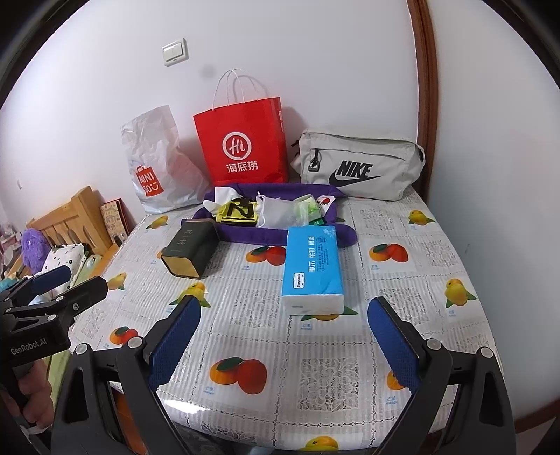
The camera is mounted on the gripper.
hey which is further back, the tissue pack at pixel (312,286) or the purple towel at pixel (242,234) the purple towel
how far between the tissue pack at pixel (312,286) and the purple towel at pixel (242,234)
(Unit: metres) 0.224m
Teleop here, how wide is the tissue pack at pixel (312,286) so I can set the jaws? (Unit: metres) 0.084m
